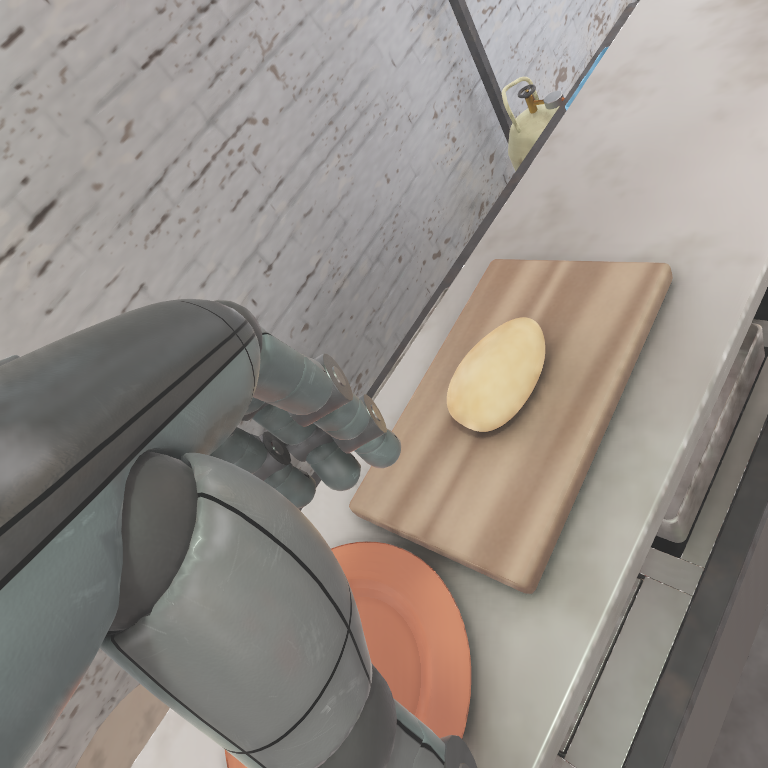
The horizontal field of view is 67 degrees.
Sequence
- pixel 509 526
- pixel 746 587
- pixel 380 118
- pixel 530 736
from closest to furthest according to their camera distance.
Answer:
pixel 530 736, pixel 509 526, pixel 746 587, pixel 380 118

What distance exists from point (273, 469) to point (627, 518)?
28.4 cm

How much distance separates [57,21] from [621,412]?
1639 millimetres

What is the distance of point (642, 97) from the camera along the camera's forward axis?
676 millimetres

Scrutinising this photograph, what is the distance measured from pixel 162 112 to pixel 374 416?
172.1cm

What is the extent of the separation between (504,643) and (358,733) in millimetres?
330

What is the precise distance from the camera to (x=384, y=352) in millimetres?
2439

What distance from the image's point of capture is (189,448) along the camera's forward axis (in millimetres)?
99

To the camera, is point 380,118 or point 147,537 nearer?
point 147,537

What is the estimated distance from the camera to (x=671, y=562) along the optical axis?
77.4cm

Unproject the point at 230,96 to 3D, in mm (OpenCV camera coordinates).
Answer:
(-466, -872, 1765)

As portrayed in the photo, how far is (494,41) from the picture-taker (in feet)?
8.73

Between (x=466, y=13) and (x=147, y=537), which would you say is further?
(x=466, y=13)

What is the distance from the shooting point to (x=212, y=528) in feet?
0.28

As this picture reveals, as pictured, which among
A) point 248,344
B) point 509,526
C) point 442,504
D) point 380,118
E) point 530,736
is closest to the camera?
point 248,344

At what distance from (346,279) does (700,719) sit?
69.85 inches

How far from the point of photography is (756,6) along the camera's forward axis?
0.67 m

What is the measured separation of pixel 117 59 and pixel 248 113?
406mm

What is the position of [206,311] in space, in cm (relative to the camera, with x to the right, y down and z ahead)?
(-3.9, -1.6, 12.6)

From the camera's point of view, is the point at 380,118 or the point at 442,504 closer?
the point at 442,504

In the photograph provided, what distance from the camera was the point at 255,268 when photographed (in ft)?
6.30

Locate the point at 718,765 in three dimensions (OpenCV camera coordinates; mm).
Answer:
(795, 907, 1383)

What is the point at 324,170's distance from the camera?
2.07 metres
